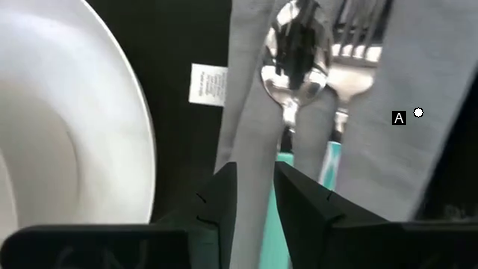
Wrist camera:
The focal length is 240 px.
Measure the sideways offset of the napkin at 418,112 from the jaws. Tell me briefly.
95 mm right to line up with the napkin at 418,112.
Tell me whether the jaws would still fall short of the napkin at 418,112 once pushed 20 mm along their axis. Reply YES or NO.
YES.
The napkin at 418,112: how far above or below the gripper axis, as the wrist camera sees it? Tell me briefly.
19 mm up in the tool frame.
